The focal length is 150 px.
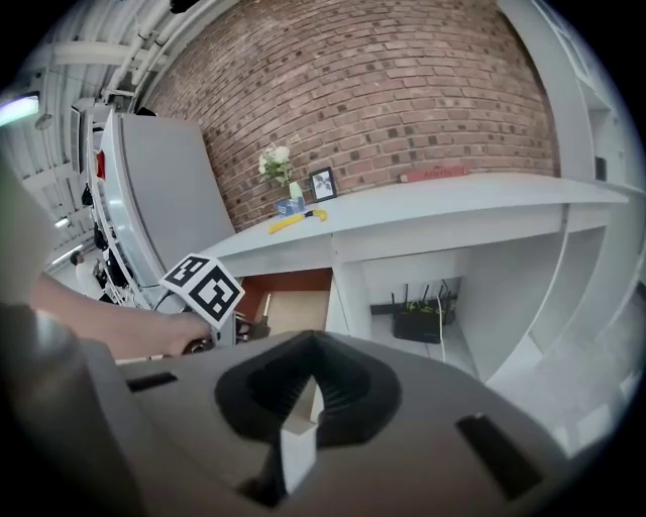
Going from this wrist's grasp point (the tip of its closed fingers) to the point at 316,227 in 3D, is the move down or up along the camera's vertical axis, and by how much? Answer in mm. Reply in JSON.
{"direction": "up", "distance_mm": 89}

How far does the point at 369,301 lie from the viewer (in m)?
0.859

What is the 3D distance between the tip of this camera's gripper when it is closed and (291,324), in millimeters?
311

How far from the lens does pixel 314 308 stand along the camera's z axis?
0.390 meters

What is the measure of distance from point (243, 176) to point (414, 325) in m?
1.252

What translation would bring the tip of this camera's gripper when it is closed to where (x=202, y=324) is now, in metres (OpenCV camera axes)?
(-0.141, 0.032, 0.050)

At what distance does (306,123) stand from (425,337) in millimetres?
1177

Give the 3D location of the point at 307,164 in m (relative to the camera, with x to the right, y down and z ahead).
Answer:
(-0.057, -0.454, 0.670)

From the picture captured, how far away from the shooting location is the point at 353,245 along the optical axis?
246 millimetres

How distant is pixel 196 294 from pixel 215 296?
0.97 inches

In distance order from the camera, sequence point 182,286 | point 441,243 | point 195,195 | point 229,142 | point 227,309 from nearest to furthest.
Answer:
point 182,286 < point 227,309 < point 441,243 < point 195,195 < point 229,142

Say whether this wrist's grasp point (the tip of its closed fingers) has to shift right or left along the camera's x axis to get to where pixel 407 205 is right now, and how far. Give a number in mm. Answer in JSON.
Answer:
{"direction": "right", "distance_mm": 114}

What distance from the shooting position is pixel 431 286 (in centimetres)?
70.9

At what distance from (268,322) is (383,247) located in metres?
0.370

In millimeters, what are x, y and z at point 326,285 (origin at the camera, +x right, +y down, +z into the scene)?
(19, 72, 392)

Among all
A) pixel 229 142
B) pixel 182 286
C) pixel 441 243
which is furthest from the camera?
pixel 229 142

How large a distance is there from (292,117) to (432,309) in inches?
49.55

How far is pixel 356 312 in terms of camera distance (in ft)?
1.288

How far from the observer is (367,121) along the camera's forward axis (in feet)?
1.719

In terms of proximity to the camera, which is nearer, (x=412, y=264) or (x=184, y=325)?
(x=184, y=325)

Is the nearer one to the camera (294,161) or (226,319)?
(226,319)

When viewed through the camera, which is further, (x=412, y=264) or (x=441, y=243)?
(x=412, y=264)

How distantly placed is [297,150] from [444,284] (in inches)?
39.78

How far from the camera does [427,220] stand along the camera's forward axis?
0.634 ft

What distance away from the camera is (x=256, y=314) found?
0.442 m

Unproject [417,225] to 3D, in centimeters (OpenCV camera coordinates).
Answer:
(14.6, -4.8, 20.2)

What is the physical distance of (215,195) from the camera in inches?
29.26
